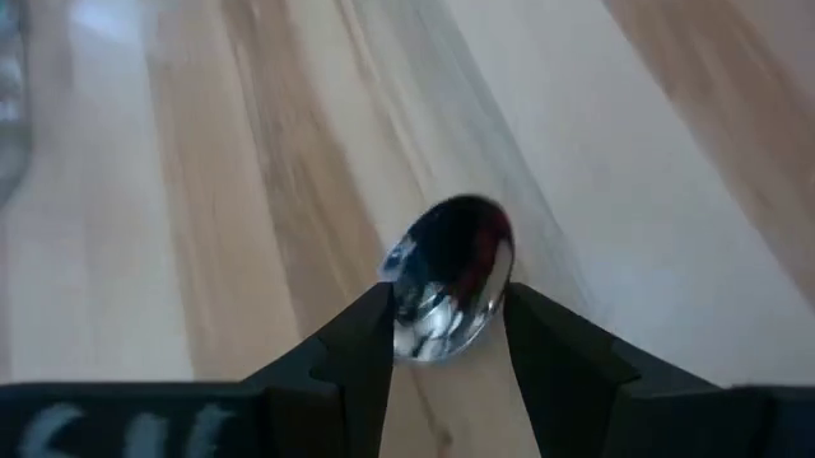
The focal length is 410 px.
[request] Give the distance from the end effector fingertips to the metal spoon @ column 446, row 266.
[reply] 1.5 centimetres
